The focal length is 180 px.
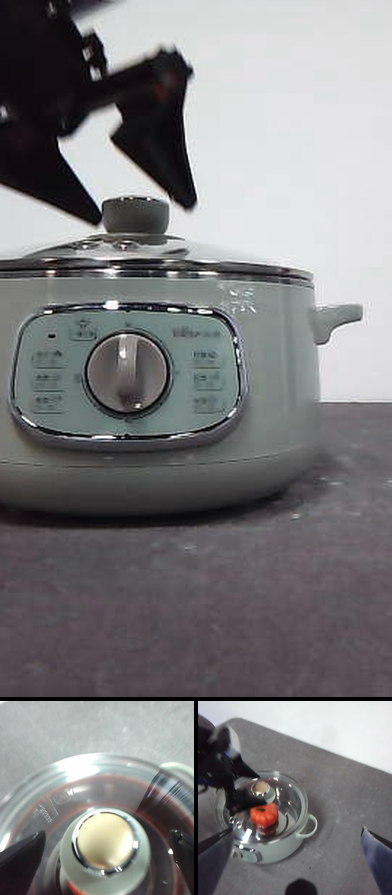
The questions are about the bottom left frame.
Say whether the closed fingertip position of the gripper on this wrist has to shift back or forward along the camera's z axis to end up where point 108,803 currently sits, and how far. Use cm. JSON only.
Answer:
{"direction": "forward", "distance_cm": 10.9}

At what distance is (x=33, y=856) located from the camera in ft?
0.375

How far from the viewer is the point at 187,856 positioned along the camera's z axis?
0.349 ft

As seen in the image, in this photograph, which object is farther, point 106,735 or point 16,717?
point 16,717

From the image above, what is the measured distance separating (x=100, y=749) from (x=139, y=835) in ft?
1.011

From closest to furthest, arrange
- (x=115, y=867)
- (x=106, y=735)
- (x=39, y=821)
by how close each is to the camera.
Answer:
(x=115, y=867) → (x=39, y=821) → (x=106, y=735)

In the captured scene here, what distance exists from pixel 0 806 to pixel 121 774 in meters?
0.142

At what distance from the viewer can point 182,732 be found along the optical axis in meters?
0.428

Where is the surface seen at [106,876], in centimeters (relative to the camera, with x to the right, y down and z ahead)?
(0.7, 5.5, 12.8)

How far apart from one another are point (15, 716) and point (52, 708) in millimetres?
93

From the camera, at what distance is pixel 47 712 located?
1.560ft

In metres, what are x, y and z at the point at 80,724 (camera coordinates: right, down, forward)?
(-0.039, -0.180, 0.451)

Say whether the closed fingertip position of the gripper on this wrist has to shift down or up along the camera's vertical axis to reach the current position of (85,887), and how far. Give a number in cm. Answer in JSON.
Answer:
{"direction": "down", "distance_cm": 3.7}

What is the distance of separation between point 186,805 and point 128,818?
10.5 cm

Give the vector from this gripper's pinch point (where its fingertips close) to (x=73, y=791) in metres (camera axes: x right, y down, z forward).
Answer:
(-0.038, -0.035, 0.100)

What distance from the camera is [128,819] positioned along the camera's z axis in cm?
13.6

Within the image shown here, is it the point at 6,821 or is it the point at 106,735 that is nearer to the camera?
the point at 6,821

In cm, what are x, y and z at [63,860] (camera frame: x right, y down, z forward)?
(-2.6, 4.8, 14.3)

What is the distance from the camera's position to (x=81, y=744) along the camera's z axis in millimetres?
421

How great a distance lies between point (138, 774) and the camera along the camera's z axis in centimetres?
22.5

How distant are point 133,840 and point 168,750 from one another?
1.109ft

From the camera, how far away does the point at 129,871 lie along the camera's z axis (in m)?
0.134

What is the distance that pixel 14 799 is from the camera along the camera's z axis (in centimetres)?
20.7

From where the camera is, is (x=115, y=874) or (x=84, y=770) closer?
(x=115, y=874)

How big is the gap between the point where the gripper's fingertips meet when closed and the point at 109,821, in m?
0.010

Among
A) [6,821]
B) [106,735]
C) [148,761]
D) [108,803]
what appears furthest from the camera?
[106,735]

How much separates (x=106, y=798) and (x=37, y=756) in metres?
0.237
